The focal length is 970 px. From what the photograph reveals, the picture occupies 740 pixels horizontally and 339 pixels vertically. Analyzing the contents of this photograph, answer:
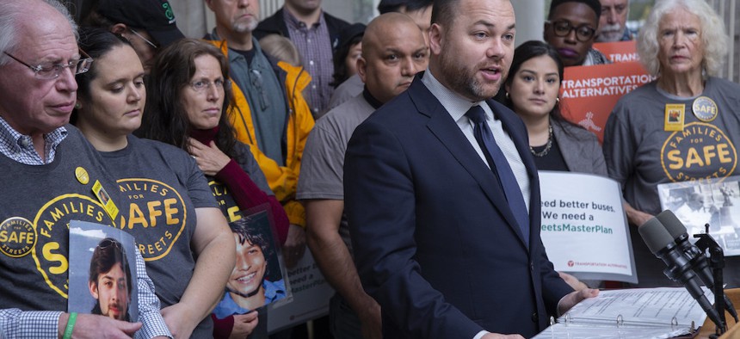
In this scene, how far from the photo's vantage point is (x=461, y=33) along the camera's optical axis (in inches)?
130

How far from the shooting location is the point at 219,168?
4258 millimetres

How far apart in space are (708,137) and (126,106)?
3.24 m

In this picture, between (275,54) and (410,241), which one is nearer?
(410,241)

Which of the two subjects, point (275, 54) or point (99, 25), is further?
point (275, 54)

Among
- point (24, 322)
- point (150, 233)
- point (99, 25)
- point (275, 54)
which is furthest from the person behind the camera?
point (275, 54)

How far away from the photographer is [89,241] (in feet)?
9.62

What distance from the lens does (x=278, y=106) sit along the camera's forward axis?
5336 mm

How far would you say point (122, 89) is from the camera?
3674mm

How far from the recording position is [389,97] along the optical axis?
4895 millimetres

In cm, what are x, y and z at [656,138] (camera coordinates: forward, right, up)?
(536, 158, 17)

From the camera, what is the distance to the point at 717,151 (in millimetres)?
5301

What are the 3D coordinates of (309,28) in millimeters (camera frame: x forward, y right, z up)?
(6855, -429, 995)

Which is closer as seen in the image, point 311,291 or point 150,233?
point 150,233

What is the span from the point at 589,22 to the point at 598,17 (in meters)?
0.23

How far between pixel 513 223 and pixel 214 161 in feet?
5.16

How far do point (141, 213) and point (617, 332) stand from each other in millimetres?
1737

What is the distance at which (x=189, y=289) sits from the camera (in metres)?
3.46

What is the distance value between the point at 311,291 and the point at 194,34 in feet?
11.0

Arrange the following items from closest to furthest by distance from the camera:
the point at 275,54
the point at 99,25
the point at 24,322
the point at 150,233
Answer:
the point at 24,322 < the point at 150,233 < the point at 99,25 < the point at 275,54

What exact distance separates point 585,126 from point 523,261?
2.80m

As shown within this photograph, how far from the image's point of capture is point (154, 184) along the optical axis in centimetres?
355

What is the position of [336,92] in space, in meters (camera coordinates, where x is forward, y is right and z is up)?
(5.75, -0.20, 0.46)
